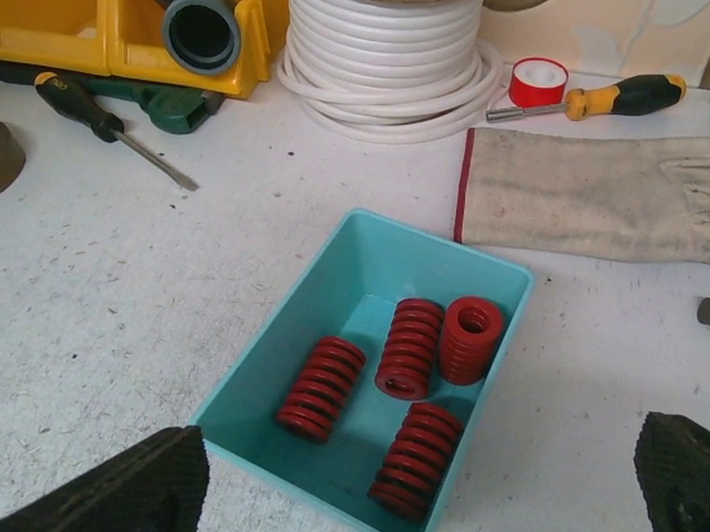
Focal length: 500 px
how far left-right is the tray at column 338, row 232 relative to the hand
left 4.2 centimeters
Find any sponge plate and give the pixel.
not in view
